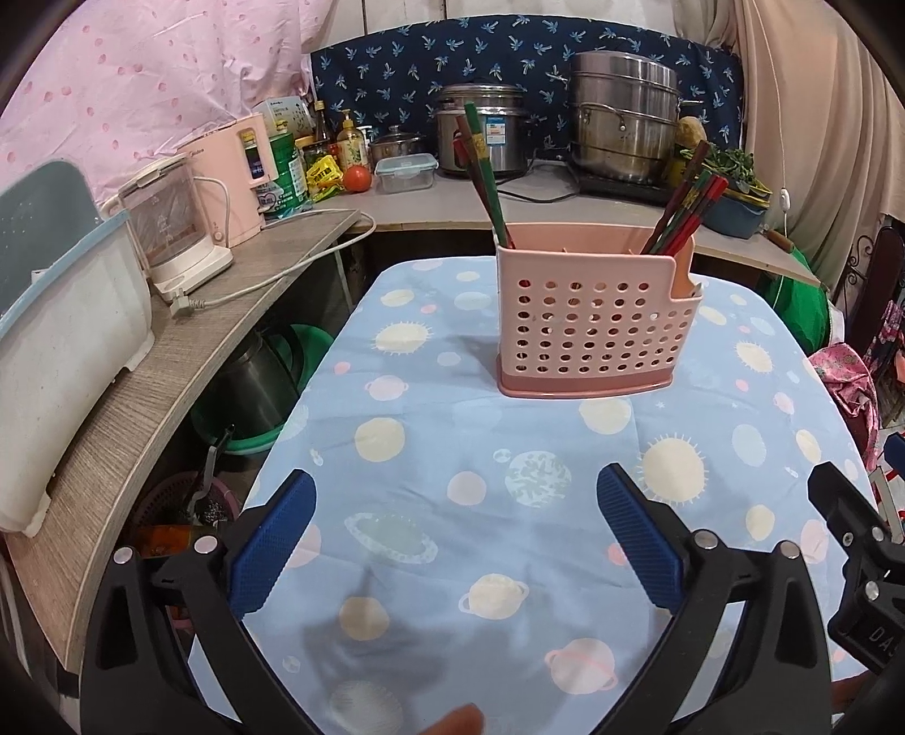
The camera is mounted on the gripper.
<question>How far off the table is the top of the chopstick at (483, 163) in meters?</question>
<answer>0.241</answer>
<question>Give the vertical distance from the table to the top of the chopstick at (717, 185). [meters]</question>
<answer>0.211</answer>
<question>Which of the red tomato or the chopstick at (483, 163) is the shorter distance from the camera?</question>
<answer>chopstick</answer>
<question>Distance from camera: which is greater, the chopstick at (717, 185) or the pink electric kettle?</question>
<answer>pink electric kettle</answer>
